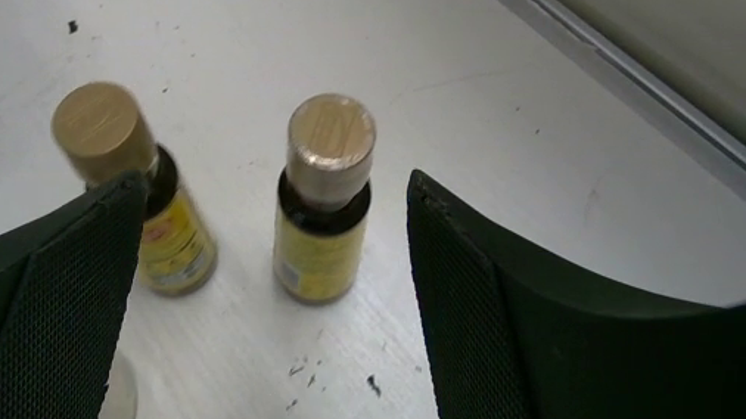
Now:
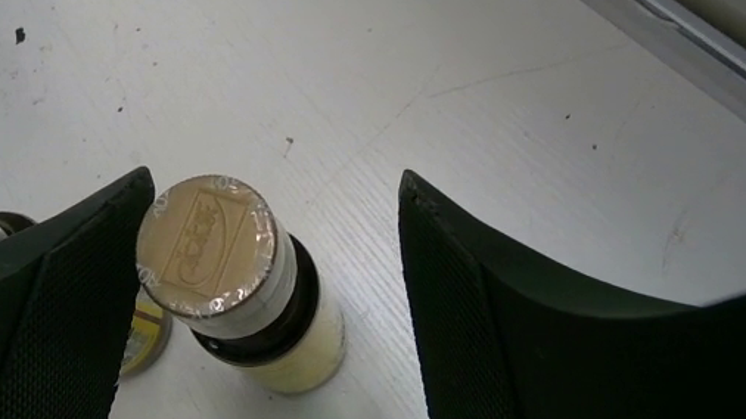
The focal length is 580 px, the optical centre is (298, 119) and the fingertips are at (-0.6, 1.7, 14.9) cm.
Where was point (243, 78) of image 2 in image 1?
[267, 70]
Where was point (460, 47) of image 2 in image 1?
[436, 55]
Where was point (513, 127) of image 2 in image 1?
[478, 116]
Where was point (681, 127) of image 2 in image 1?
[600, 120]
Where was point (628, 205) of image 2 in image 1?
[562, 174]
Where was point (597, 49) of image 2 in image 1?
[539, 61]
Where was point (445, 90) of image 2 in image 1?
[425, 86]
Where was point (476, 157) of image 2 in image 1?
[451, 136]
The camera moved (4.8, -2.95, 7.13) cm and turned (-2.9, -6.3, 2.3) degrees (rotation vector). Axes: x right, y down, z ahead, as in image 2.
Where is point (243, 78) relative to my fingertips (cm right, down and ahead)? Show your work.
Match in image 1: (267, 70)
Lens distortion: small
With the camera's turn undone = (267, 70) rotated by (2.9, 6.3, -2.3) degrees = (328, 40)
Parallax in x = 328 - 243 = 85 px
Pixels from centre = 328 - 298 = 30 px
Depth = (focal length · move right - pixels from centre · move ahead) / parallax = (580 · 4.8 - 30 · 7.13) / 85 = (2784 - 213.9) / 85 = 2570.1 / 85 = 30.2 cm
Right of the camera = (x - centre x) · depth / focal length = (243 - 298) · 30.2 / 580 = -2.9 cm
Down from the camera = (y - centre y) · depth / focal length = (78 - 119) · 30.2 / 580 = -2.1 cm
Offset = (right, down, depth) - fingertips = (-2.9, -2.1, 30.2) - (-0.6, 1.7, 14.9) = (-2.3, -3.8, 15.3) cm
Between the fingers? no
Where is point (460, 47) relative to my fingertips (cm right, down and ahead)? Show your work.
Match in image 1: (436, 55)
Lens distortion: small
With the camera's turn undone = (436, 55) rotated by (2.9, 6.3, -2.3) degrees = (503, 15)
Parallax in x = 503 - 460 = 43 px
Pixels from centre = 503 - 298 = 205 px
Depth = (focal length · move right - pixels from centre · move ahead) / parallax = (580 · 4.8 - 205 · 7.13) / 43 = (2784 - 1461.65) / 43 = 1322.35 / 43 = 30.8 cm
Right of the camera = (x - centre x) · depth / focal length = (460 - 298) · 30.8 / 580 = 8.6 cm
Down from the camera = (y - centre y) · depth / focal length = (47 - 119) · 30.8 / 580 = -3.8 cm
Offset = (right, down, depth) - fingertips = (8.6, -3.8, 30.8) - (-0.6, 1.7, 14.9) = (9.2, -5.5, 15.9) cm
Between the fingers? no
